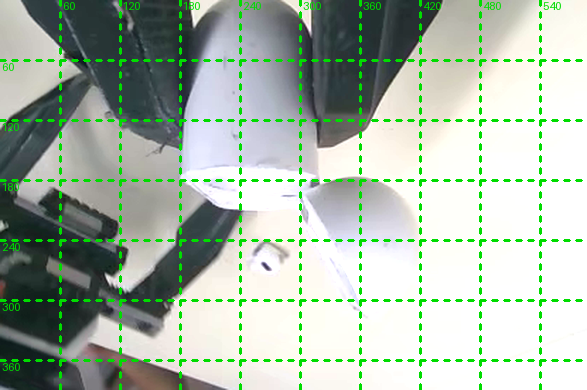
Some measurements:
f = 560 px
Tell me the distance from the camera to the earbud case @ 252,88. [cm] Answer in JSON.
{"answer_cm": 7.5}
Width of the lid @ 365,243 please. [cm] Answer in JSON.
{"answer_cm": 1.5}
